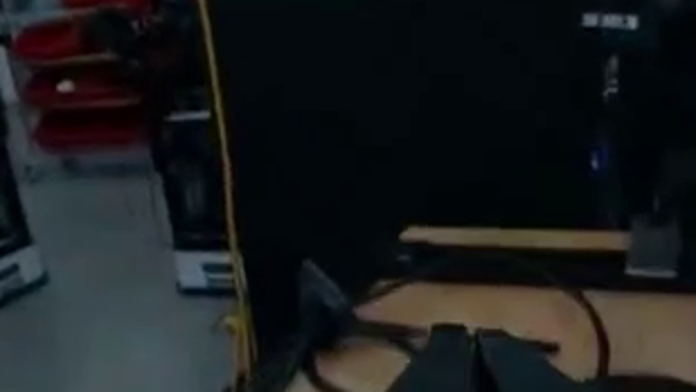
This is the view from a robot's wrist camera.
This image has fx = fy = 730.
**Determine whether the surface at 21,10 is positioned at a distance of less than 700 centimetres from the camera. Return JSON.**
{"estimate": true}

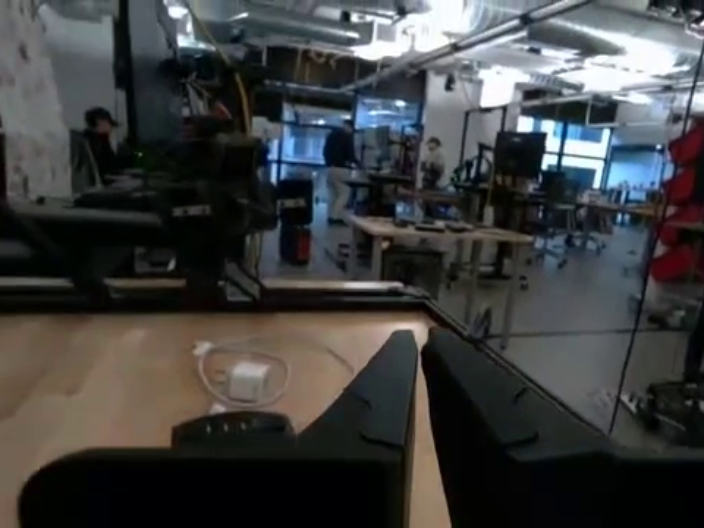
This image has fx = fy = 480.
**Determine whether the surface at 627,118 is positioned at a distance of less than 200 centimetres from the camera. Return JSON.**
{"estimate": false}

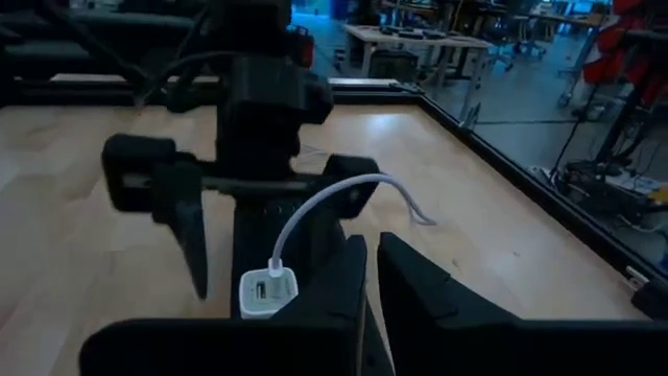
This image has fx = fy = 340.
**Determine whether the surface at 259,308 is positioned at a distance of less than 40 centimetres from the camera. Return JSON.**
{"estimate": true}

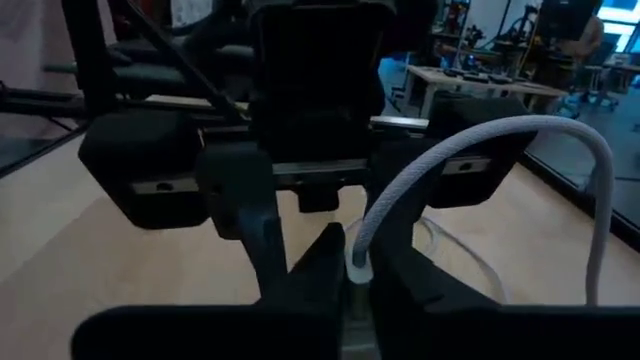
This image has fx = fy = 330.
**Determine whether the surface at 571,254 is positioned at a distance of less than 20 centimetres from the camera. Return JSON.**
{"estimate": false}

